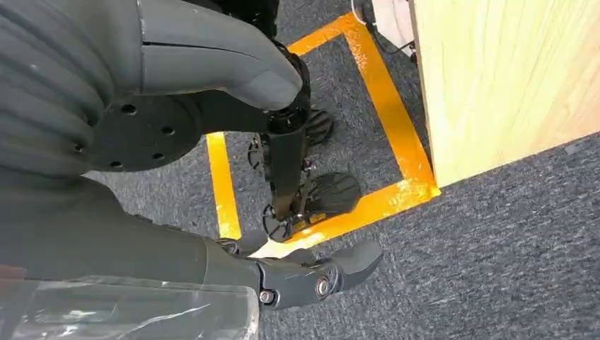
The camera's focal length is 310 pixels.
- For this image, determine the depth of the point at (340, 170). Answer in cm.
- 73.8 cm
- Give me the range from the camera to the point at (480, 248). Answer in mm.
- 571 mm
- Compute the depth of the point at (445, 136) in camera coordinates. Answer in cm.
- 44.0 cm
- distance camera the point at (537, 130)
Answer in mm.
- 496 mm
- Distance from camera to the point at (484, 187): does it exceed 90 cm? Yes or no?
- no
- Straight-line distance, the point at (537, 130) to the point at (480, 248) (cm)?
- 23.0 cm
